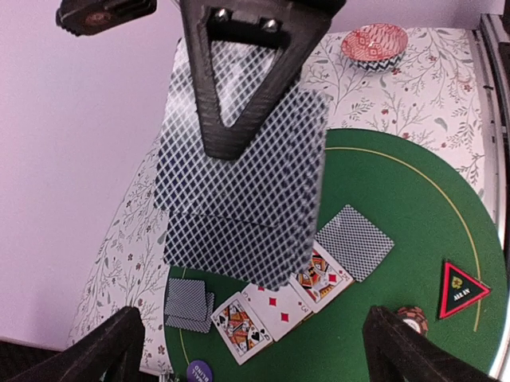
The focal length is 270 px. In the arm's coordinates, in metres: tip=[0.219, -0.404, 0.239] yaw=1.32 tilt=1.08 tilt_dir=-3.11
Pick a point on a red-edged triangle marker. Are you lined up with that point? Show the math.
Red-edged triangle marker: pixel (463, 290)
Where the gripper would land if lowered straight down: (348, 330)
Error right in the picture: about 0.134 m
Error up in the picture: about 0.017 m
Picture right, in the arm's axes = (cos(yaw), sin(yaw)) = (cos(1.32), sin(1.32)) = (0.248, 0.969)
Picture up, in the arm's axes = (-sin(yaw), cos(yaw)) = (-0.969, 0.248)
Move = error right * picture right + error up * picture up = 0.134 * (0.248, 0.969) + 0.017 * (-0.969, 0.248) = (0.017, 0.134) m
Goal = tip + move = (0.219, -0.404) + (0.017, 0.134) = (0.236, -0.270) m
Distance to move = sqrt(0.017^2 + 0.134^2) = 0.135 m
Lined up (within 0.02 m)? 0.135 >= 0.02, so no
